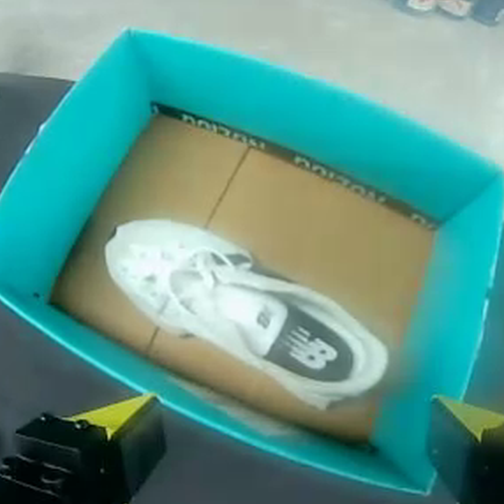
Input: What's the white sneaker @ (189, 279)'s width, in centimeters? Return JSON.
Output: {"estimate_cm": 7.4}
